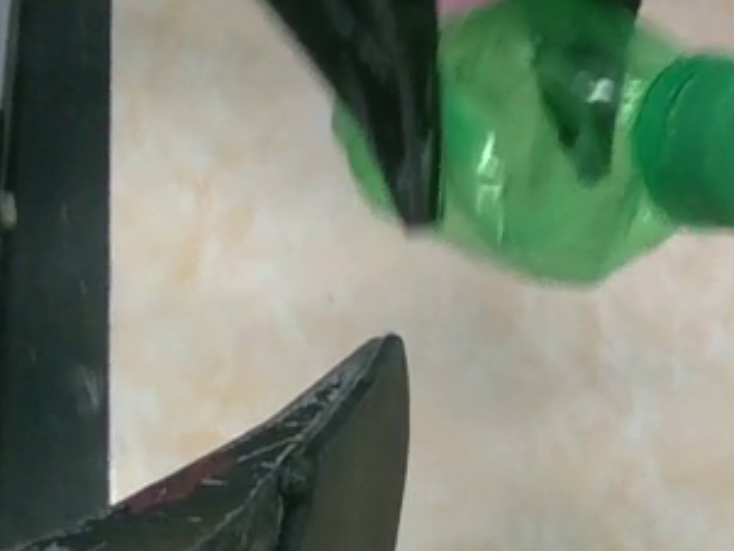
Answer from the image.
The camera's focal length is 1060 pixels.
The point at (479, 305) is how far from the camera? I'd say 42.3 cm.
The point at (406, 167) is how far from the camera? I'd say 24.3 cm.
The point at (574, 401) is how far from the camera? I'd say 39.9 cm.
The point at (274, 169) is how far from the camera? I'd say 46.1 cm.
